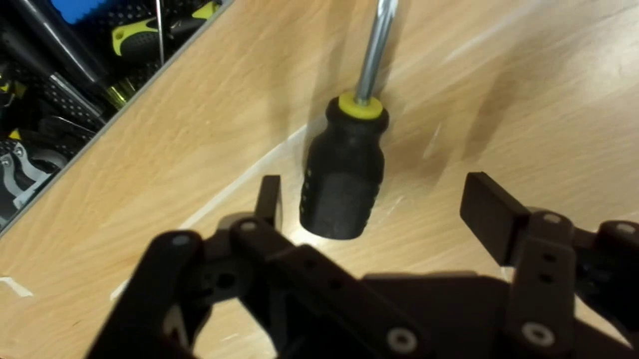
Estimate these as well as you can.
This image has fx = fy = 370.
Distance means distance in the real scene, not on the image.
(1) Please estimate how far pixel 402,79 lies from pixel 536,289. Tell me briefly.
Solution: The straight-line distance between pixel 402,79 and pixel 536,289 is 0.104 meters.
(2) What depth does the camera see pixel 403,156 at? Answer in a sentence.
Solution: From the viewpoint of this photo, pixel 403,156 is 0.180 meters away.
(3) How far are pixel 60,42 and pixel 535,104 from each other? Tell me briefly.
Solution: The distance separating pixel 60,42 and pixel 535,104 is roughly 0.299 meters.
(4) Judge whether pixel 402,79 lies more than 0.3 meters away from the camera.
Solution: No.
(5) What depth would a depth sensor at the camera report for pixel 60,42? Tell me briefly.
Solution: Pixel 60,42 is at a depth of 0.257 meters.
(6) I need to know if pixel 84,74 is closer than 0.66 meters to the camera.
Solution: Yes.
(7) Find the depth of pixel 535,104. Tell me briefly.
Solution: Pixel 535,104 sits 0.160 meters from the camera.
(8) Pixel 403,156 from pixel 490,188, distance? Tell me briefly.
Solution: Between pixel 403,156 and pixel 490,188, the distance is 0.049 meters.
